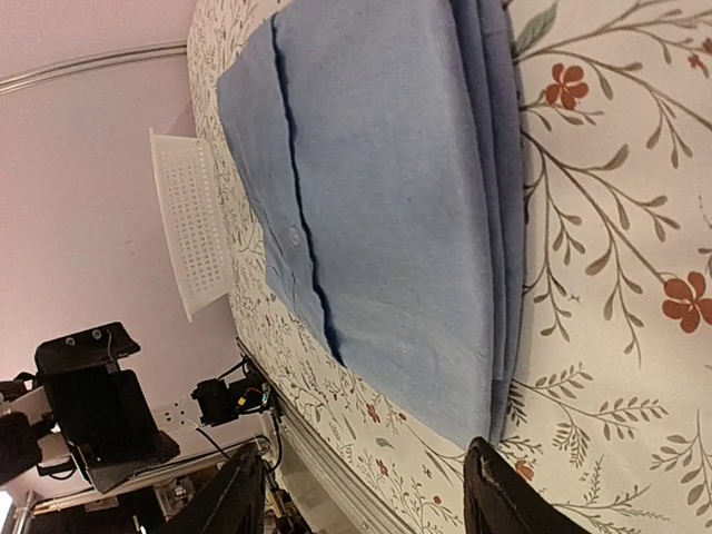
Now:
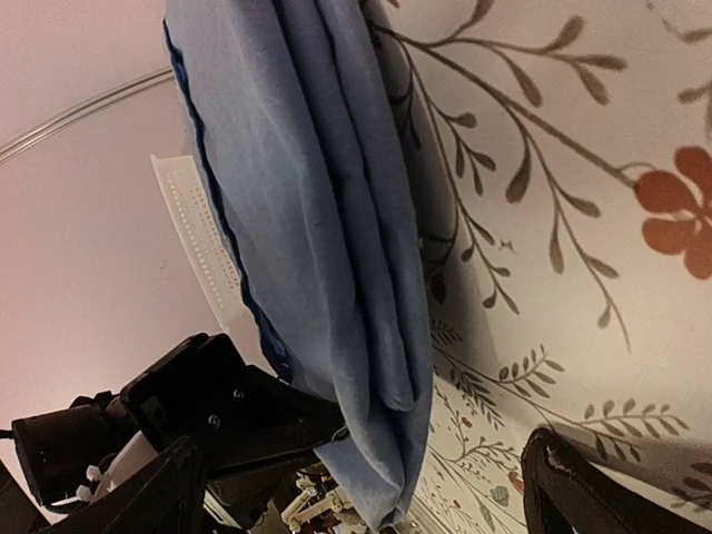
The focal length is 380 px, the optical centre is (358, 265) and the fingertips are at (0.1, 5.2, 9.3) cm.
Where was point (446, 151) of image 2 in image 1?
[550, 232]
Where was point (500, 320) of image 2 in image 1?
[551, 344]
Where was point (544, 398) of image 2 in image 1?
[571, 399]
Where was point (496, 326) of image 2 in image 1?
[547, 348]
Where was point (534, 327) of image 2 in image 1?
[578, 351]
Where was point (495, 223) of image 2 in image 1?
[571, 283]
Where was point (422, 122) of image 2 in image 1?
[537, 207]
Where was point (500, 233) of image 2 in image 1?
[572, 290]
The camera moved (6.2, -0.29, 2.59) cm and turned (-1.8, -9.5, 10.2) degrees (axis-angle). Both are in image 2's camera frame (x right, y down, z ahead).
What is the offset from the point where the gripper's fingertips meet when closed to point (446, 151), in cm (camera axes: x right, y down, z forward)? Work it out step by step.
Same point in image 1: (550, 232)
Lens distortion: too large to triangulate
Depth by eye ≈ 8.1 cm
Right of the camera = (x - centre x) · depth / focal length = (446 - 358) · 8.1 / 380 = 1.9 cm
Down from the camera = (y - centre y) · depth / focal length = (151 - 265) · 8.1 / 380 = -2.4 cm
Offset = (right, down, depth) - fingertips = (1.9, -2.4, 8.1) - (0.1, 5.2, 9.3) = (1.8, -7.6, -1.2) cm
Between the fingers? no
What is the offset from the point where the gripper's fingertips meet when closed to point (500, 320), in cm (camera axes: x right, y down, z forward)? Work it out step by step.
Same point in image 1: (551, 344)
Lens distortion: too large to triangulate
Depth by eye ≈ 9.0 cm
Right of the camera ≈ 3.5 cm
Down from the camera ≈ 1.4 cm
Offset = (right, down, depth) - fingertips = (3.5, 1.4, 9.0) - (0.1, 5.2, 9.3) = (3.4, -3.8, -0.3) cm
Between the fingers? no
